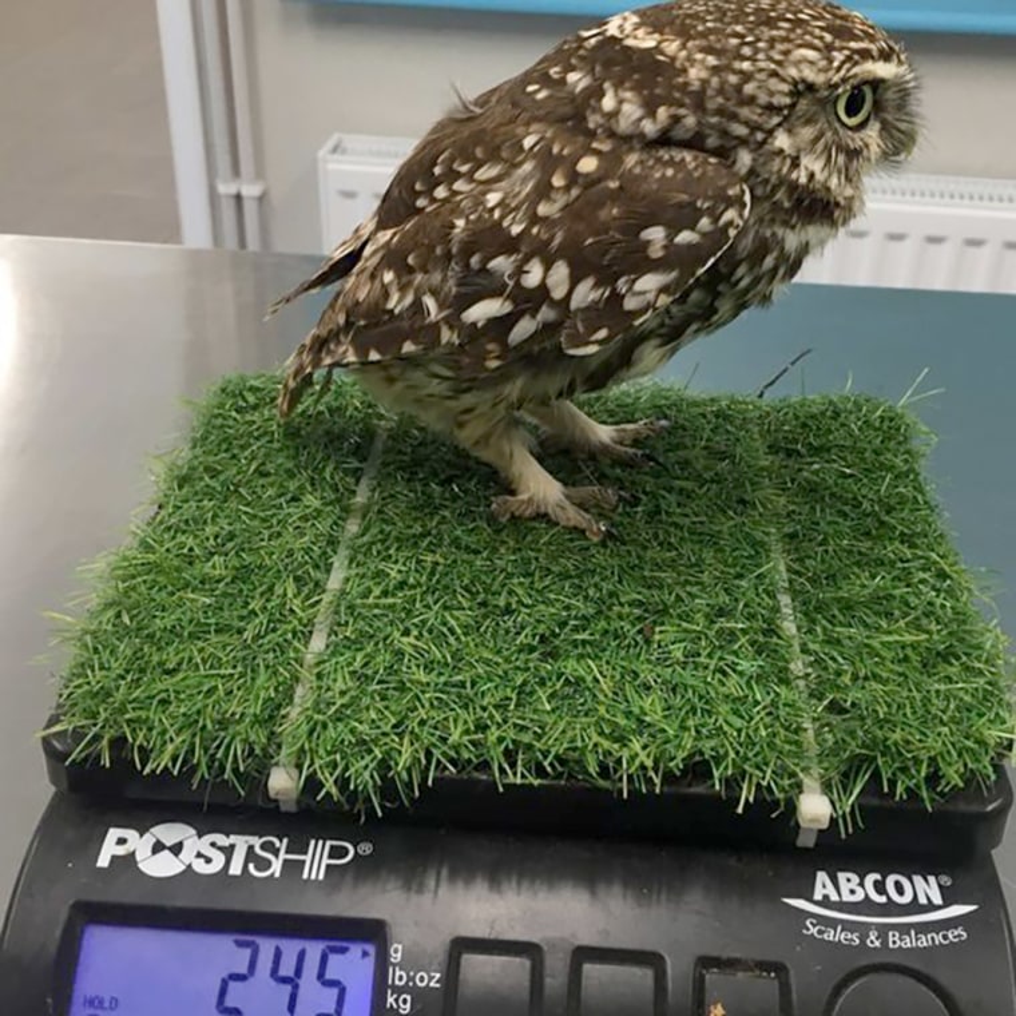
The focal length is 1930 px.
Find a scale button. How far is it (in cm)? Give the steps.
Location: (495, 977)
Edges: (448, 975), (542, 980)
Span in pixels = sqrt((542 - 448)**2 + (980 - 975)**2) = 94 px
Real span ~ 2.1 cm
Distance = focal length * real span / span in pixels = 1930 * 2.1 / 94 = 43.1 cm
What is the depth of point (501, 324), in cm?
47.9
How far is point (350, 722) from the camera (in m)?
0.461
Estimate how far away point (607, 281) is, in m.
0.468
